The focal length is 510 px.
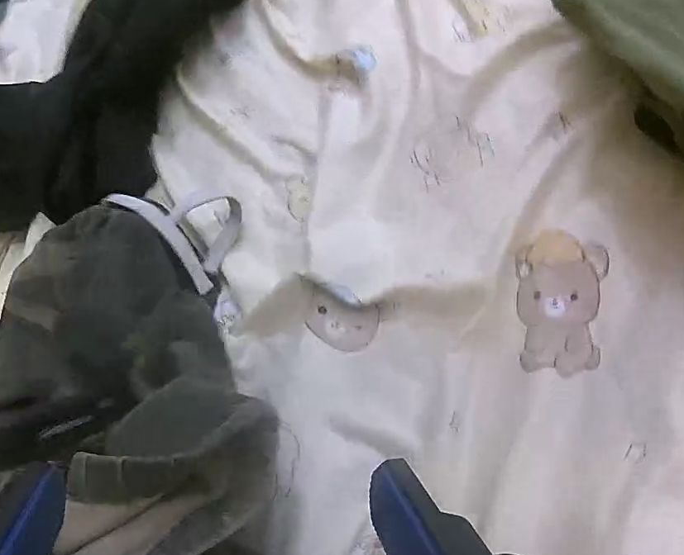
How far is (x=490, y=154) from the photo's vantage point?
0.29 m

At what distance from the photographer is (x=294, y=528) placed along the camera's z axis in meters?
0.25

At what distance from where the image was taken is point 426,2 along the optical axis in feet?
1.19

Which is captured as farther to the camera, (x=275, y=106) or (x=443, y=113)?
(x=275, y=106)

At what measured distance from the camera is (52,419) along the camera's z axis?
195 millimetres

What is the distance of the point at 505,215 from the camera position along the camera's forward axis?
10.47 inches

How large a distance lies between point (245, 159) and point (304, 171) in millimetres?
65

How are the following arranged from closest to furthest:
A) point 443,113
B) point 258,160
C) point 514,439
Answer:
point 514,439 < point 443,113 < point 258,160

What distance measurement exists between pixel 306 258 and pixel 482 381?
13.7 cm

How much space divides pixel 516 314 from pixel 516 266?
0.083ft

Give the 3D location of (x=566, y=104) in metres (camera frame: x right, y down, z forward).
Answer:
(0.138, -0.103, 0.270)

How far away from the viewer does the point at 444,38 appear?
338mm

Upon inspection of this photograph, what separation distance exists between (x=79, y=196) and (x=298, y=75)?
224 mm

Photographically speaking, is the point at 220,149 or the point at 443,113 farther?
the point at 220,149

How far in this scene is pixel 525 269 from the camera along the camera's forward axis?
0.25 metres

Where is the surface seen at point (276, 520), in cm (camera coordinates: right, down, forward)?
(-3.1, 13.2, 25.4)

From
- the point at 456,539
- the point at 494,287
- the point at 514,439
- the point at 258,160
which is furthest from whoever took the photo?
the point at 258,160

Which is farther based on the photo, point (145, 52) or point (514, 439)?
point (145, 52)

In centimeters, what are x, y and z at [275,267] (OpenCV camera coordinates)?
(-4.5, -0.7, 33.8)

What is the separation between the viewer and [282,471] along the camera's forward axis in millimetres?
269

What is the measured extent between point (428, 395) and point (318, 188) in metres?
0.16

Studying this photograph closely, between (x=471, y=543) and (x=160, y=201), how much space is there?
0.41m

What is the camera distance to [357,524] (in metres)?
0.23
